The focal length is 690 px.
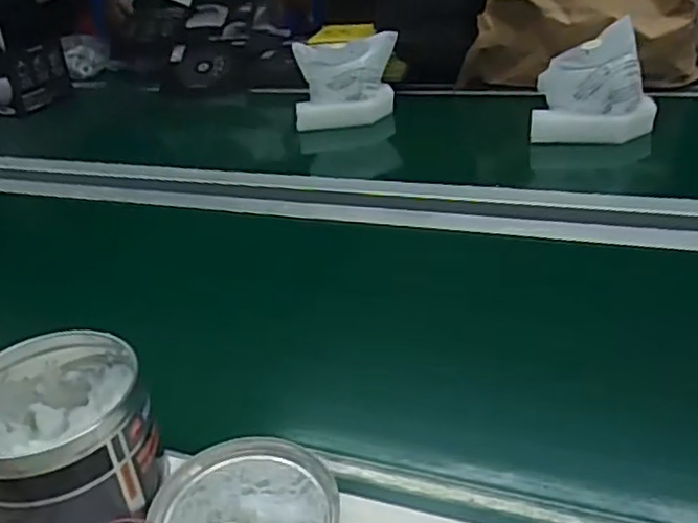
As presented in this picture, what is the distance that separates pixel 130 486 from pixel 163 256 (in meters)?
0.555

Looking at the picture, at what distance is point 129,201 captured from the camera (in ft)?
3.123

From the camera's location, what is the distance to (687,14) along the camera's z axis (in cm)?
103.8

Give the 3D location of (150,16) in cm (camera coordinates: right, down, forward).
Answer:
(-44.0, -54.4, 150.2)

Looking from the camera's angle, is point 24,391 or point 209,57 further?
point 209,57

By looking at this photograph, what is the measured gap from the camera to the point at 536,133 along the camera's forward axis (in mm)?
1023

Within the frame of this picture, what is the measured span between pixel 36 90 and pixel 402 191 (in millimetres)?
861

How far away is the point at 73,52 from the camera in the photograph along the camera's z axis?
61.80 inches

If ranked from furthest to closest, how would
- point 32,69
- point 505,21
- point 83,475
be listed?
point 32,69 > point 505,21 > point 83,475

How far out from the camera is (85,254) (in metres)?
1.011

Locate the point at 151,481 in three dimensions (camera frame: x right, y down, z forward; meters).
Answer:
(-0.141, 0.158, 0.485)

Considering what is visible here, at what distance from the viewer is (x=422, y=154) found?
1230 mm

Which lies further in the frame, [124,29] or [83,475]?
[124,29]

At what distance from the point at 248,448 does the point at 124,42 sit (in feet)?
3.999

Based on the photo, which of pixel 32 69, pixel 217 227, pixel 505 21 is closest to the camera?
pixel 217 227

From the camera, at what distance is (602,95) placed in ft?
3.182

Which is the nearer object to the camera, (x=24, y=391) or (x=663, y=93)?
(x=24, y=391)

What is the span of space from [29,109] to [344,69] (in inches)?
27.89

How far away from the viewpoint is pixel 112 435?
0.436 m

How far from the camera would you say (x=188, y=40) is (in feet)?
4.769

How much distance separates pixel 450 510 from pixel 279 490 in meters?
0.121

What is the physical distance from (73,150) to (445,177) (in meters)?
0.849

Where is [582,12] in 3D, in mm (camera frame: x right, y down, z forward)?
(353, -379, 1068)
